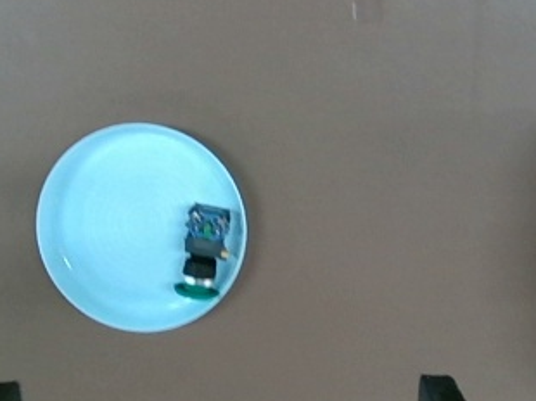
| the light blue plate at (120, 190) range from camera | 0.594 metres |
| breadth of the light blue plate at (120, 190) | 0.183 metres |
